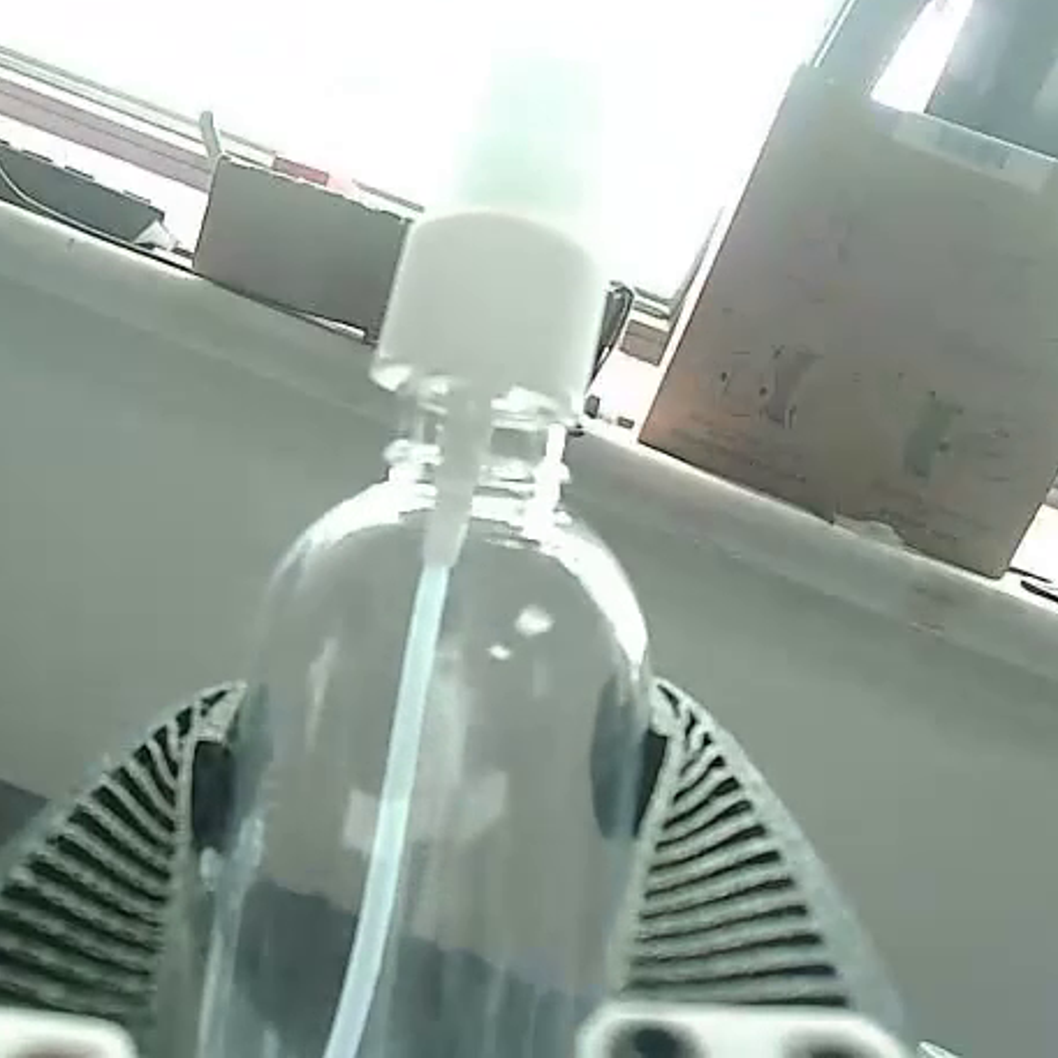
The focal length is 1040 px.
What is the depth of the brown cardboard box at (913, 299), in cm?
44.1
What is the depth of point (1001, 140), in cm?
44.8
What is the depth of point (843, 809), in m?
0.499
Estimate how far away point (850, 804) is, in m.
0.498
